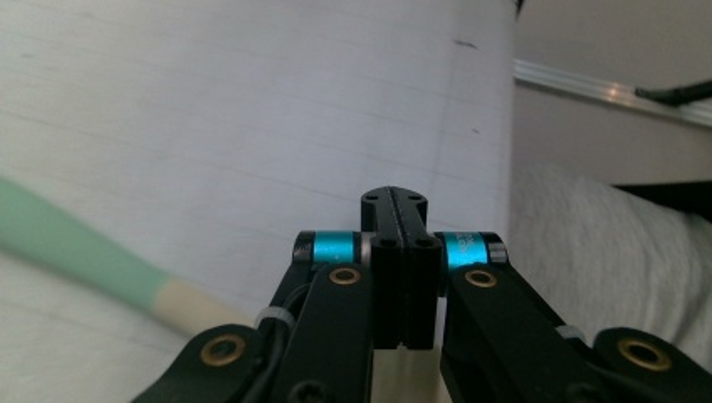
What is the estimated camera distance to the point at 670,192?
244 millimetres

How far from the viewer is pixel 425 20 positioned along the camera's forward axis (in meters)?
0.18

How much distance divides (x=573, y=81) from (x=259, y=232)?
1050 millimetres

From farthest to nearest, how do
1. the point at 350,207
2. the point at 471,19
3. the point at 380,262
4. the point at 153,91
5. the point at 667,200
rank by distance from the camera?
the point at 667,200 > the point at 471,19 > the point at 153,91 > the point at 350,207 > the point at 380,262

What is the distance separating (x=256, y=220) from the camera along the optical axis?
0.12 m

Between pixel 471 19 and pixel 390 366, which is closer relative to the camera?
pixel 390 366

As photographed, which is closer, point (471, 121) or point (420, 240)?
point (420, 240)

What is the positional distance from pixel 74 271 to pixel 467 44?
0.577ft

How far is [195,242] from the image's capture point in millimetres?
114

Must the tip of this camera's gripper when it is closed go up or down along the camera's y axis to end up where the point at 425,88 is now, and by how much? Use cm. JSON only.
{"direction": "up", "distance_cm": 5.5}

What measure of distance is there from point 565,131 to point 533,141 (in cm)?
9.1

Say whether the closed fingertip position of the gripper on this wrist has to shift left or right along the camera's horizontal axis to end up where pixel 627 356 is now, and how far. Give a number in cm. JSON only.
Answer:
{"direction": "right", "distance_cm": 2.9}

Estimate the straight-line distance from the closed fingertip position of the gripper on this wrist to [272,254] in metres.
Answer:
0.04

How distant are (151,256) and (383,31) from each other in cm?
13.6

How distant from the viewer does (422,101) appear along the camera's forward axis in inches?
5.87

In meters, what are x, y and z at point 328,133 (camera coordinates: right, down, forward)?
(-0.011, -0.026, 0.139)

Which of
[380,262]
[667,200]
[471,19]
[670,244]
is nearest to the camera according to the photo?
[380,262]

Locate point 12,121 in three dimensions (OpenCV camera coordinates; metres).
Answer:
(-0.127, -0.030, 0.134)

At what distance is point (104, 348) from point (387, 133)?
0.11m

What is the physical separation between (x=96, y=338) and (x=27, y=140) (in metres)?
0.08

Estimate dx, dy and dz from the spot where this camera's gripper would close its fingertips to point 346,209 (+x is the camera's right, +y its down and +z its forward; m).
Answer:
(-0.013, -0.005, 0.010)

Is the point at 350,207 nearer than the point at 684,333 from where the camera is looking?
Yes

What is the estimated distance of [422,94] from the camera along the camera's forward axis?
0.495 ft

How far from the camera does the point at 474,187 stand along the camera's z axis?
5.11 inches

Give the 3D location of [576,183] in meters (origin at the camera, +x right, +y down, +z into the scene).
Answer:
(0.142, -0.012, 0.233)

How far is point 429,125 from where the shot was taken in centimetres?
14.3

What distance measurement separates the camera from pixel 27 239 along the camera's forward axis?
0.368 feet
